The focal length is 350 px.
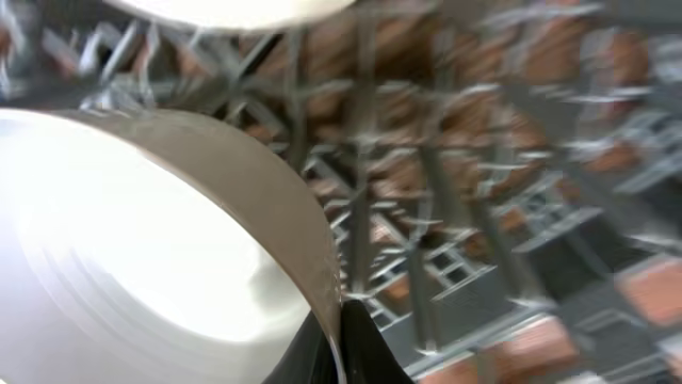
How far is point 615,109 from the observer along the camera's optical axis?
0.608ft

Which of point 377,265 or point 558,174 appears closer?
point 558,174

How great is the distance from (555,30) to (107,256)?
22.3 centimetres

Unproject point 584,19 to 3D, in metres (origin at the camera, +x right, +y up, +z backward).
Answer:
(0.121, 0.083, -0.168)

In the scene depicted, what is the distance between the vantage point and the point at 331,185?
0.22 meters

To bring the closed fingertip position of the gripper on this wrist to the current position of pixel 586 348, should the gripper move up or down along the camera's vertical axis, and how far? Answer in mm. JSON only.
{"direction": "down", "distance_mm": 46}

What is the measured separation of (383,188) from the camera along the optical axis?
0.730 feet

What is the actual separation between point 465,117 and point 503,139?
2.6 cm

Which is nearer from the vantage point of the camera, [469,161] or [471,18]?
[471,18]

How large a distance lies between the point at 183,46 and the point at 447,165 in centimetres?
16.3

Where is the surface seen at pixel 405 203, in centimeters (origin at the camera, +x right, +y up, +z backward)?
(4.4, -0.8, -22.4)

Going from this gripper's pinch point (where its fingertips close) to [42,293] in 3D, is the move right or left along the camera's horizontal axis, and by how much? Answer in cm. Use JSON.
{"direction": "left", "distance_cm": 10.2}

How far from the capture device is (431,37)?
6.97 inches

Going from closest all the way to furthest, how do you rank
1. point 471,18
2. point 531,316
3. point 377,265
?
point 471,18, point 531,316, point 377,265

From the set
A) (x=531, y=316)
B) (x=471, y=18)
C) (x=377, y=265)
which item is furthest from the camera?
(x=377, y=265)

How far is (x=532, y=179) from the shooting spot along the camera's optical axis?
8.22 inches

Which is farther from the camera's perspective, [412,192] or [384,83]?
[412,192]

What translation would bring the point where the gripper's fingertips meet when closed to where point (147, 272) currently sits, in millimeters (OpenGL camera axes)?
(-70, 5, -32)

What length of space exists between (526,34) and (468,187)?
8.9 centimetres

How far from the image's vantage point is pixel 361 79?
19.0 cm

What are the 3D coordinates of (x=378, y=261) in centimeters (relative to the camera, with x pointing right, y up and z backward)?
(2.9, -5.0, -24.3)

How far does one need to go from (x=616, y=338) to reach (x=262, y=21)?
9.32 inches

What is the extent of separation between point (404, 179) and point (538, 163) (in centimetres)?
7.9

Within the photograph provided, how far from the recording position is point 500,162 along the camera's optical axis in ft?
0.68

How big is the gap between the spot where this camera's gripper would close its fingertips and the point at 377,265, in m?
0.15

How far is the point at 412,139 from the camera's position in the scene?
0.21m

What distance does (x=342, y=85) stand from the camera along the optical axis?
0.630 ft
